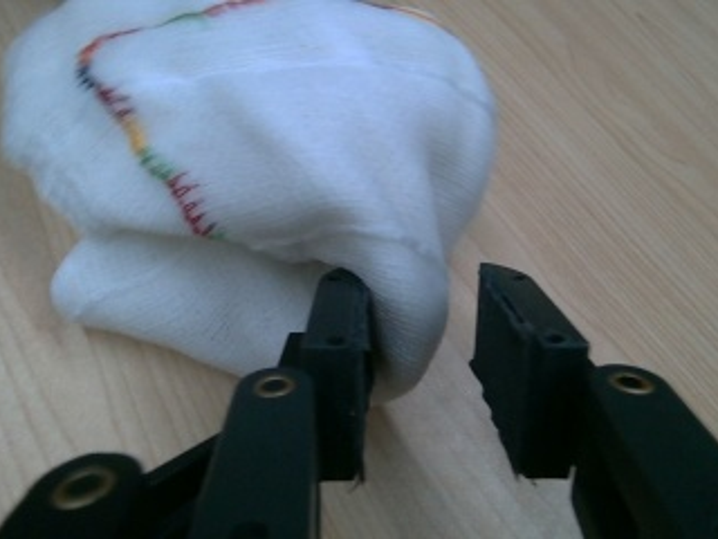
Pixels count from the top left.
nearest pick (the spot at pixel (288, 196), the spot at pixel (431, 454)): the spot at pixel (288, 196)
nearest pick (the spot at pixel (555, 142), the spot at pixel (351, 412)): the spot at pixel (351, 412)
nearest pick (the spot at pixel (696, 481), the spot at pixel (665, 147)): the spot at pixel (696, 481)
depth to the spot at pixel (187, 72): 0.087 meters
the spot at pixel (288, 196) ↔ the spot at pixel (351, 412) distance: 0.036 meters
